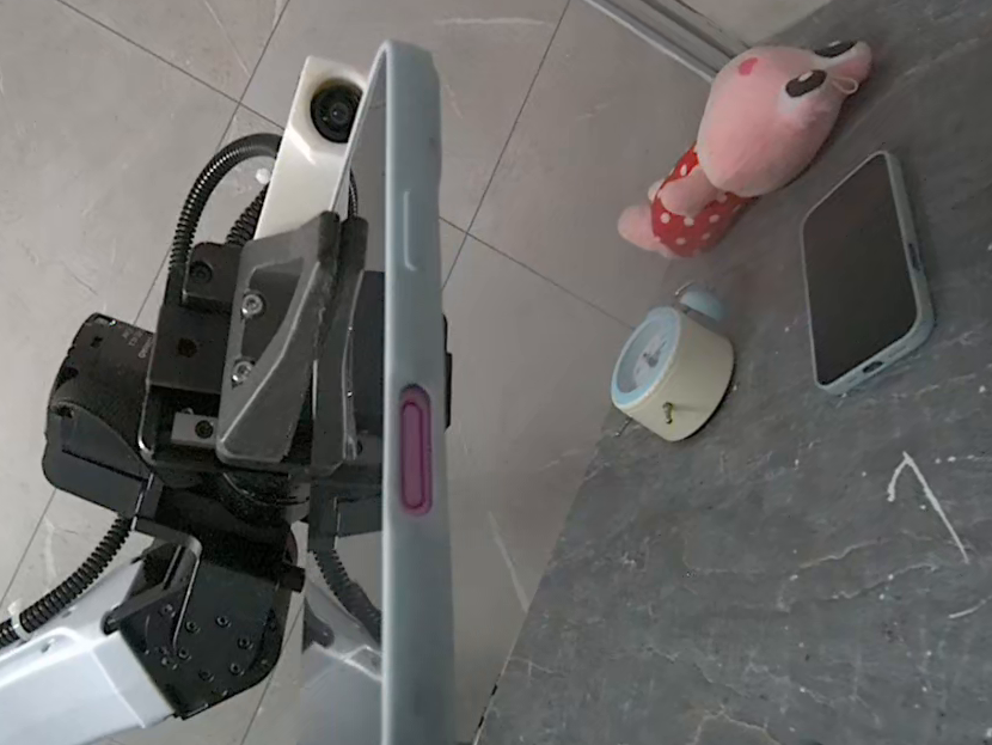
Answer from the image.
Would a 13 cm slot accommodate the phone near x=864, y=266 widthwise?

Yes

